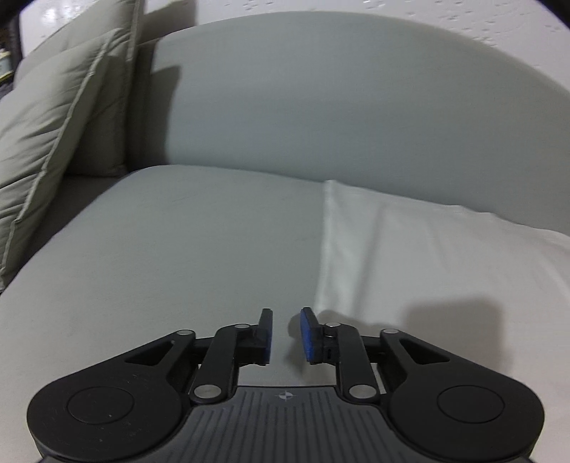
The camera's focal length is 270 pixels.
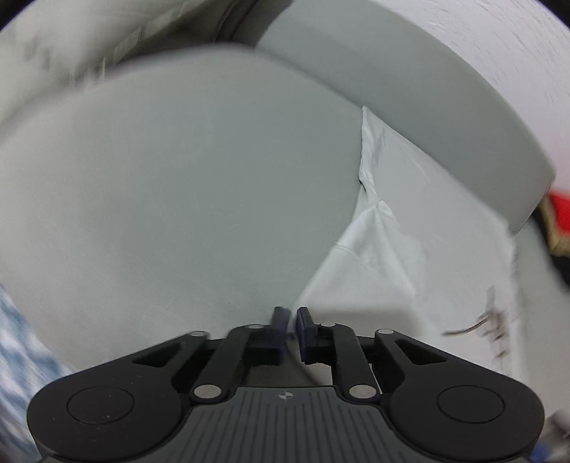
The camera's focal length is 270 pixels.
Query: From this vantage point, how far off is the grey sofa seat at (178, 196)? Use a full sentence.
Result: In camera coordinates, the grey sofa seat at (178, 196) has a depth of 199 millimeters.
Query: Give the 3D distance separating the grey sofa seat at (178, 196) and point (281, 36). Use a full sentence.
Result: The real-world distance between the grey sofa seat at (178, 196) and point (281, 36) is approximately 532 millimeters.
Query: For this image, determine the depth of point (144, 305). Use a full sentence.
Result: The picture puts point (144, 305) at a depth of 146 millimeters.
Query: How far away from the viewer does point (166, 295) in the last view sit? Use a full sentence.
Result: The camera sees point (166, 295) in the last view at a depth of 155 millimeters.
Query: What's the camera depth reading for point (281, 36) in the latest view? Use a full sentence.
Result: The z-distance from the camera to point (281, 36) in the latest view is 465 millimeters.
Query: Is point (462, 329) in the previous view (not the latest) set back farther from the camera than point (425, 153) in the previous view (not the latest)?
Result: no
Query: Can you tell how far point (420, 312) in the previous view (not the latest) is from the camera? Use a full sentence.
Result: From where the picture was taken, point (420, 312) in the previous view (not the latest) is about 191 millimeters away.
